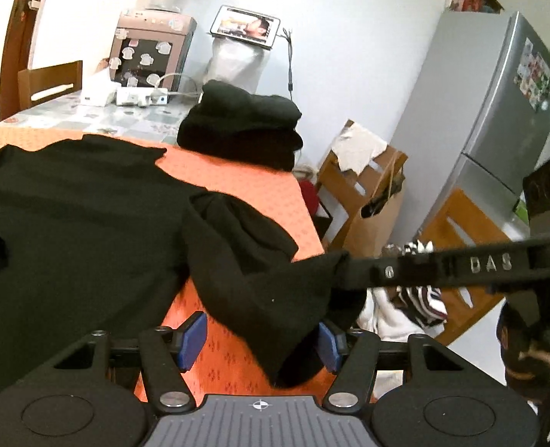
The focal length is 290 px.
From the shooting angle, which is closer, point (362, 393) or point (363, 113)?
point (362, 393)

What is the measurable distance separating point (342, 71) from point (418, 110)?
1.429ft

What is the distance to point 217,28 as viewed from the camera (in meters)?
0.766

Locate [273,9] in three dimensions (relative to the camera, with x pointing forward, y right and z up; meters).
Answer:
(1.008, 0.005, 0.957)

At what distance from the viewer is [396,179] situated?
1.021m

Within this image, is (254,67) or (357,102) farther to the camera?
(357,102)

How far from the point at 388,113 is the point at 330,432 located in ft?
5.196

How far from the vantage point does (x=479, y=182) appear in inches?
39.73

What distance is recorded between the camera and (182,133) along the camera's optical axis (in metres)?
0.553

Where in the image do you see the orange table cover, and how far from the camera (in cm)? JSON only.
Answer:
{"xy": [249, 180], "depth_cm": 54.5}

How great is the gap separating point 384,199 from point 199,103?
2.401ft

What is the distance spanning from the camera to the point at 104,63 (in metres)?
0.881

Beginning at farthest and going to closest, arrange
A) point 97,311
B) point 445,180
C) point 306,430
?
point 445,180 → point 97,311 → point 306,430

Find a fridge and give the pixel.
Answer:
(501,107)

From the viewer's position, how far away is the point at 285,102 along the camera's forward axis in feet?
1.945

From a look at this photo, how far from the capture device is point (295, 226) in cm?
45.8

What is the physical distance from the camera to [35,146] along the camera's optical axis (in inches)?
15.48

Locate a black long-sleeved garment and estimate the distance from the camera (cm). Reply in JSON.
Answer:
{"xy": [65, 218], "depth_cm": 26.8}

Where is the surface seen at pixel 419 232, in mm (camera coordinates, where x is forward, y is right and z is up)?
(1164, 646, -31)

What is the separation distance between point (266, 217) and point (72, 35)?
4.483 ft
